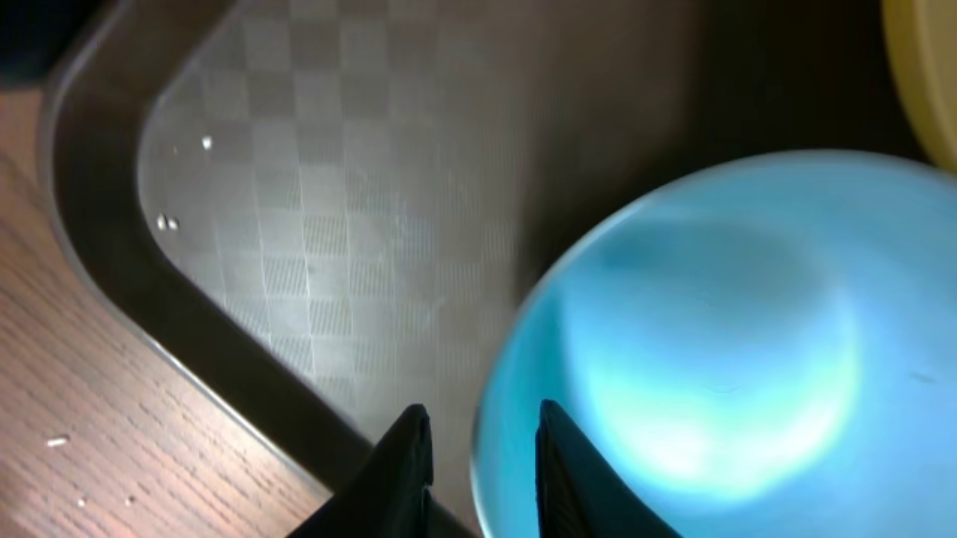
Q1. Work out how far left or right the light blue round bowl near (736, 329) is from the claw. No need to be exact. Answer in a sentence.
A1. The lateral offset of the light blue round bowl near (736, 329) from the gripper fingertips is 0.07 meters to the right.

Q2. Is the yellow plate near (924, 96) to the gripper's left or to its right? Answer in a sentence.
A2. With the gripper as reference, the yellow plate near (924, 96) sits to the right.

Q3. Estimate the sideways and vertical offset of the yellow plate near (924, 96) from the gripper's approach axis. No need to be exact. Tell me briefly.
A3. You'd move 0.10 meters to the right and 0.06 meters up.

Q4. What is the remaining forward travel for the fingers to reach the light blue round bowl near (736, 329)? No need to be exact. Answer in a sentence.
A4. The forward offset of the light blue round bowl near (736, 329) from the gripper's fingertips along the approach axis is 0.04 meters.

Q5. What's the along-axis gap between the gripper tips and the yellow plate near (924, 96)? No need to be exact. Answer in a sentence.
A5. Measured along the approach axis, the fingertips are short of the yellow plate near (924, 96) by 0.05 meters.

